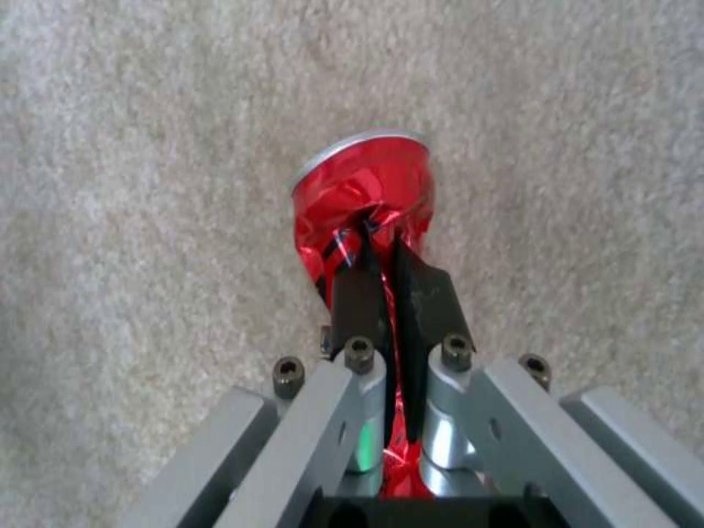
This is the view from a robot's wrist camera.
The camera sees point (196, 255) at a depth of 7.8 inches.
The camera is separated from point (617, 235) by 5.3 inches.
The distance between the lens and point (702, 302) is 5.2 inches.
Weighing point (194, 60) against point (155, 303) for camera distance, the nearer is point (194, 60).
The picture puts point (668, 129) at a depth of 4.8 inches.
